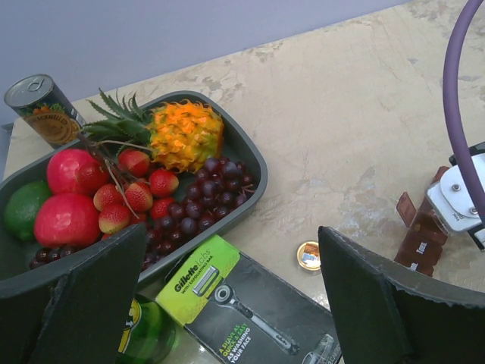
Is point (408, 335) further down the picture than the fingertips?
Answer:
yes
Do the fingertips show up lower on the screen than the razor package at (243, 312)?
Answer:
no
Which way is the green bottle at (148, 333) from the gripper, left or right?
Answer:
left
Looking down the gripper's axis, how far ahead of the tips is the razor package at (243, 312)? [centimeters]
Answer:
2.1
